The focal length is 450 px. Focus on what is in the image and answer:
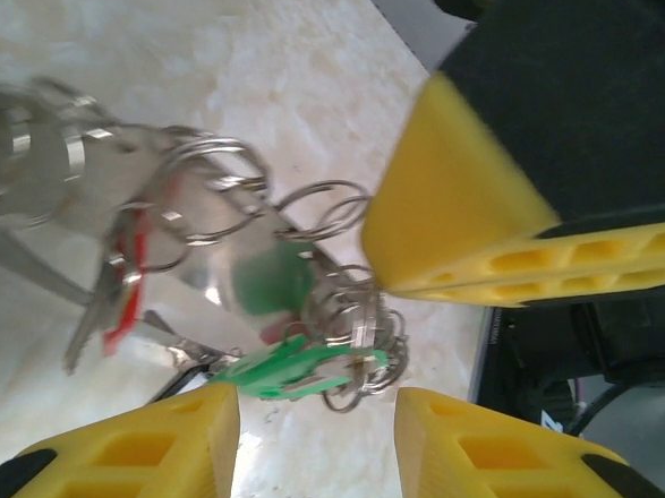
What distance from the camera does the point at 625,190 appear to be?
0.062m

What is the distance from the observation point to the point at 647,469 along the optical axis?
45.2cm

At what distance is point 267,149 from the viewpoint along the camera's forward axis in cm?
29.5

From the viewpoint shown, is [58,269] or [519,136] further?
[58,269]

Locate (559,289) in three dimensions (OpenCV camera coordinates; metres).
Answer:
(0.046, 0.008, 0.092)

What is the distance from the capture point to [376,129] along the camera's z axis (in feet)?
1.293

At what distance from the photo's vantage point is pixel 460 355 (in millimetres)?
352

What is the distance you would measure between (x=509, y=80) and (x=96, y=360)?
0.184 metres

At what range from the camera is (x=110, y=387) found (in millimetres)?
182

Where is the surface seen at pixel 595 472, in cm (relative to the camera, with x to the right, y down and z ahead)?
(3.6, 3.1, 6.2)

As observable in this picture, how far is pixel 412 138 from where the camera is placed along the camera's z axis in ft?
0.268

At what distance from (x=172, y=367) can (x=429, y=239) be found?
0.532 feet

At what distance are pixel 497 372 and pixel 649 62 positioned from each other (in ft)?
1.106

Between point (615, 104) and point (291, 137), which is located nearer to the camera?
point (615, 104)

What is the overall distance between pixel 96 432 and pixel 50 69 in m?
0.215

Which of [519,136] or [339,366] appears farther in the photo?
[339,366]

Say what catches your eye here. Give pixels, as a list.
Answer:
- green key (288, 367)

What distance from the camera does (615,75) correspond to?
67mm
